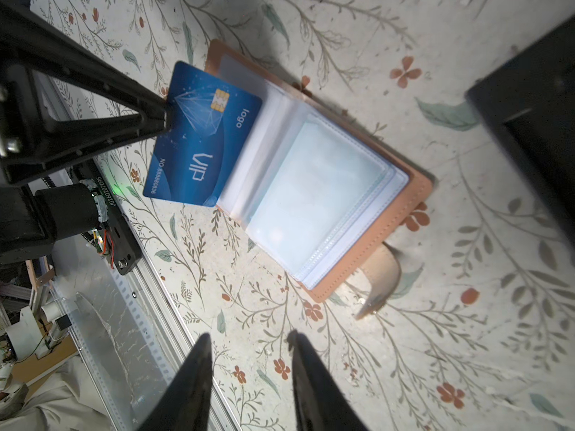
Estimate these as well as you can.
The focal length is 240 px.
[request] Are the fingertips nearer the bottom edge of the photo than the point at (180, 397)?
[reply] No.
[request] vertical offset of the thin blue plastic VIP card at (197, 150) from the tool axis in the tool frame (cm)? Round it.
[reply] Up: 5 cm.
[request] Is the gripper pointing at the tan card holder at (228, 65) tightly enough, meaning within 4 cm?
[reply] No.
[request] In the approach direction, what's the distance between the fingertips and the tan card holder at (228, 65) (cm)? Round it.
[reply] About 14 cm.
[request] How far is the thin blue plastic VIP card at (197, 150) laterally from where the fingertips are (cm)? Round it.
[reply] Left: 4 cm.
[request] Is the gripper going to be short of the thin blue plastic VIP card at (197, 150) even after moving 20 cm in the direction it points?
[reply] No.
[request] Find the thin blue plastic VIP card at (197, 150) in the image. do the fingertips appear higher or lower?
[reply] Lower.
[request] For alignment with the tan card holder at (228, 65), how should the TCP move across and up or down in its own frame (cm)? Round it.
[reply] Left: 2 cm and up: 10 cm.
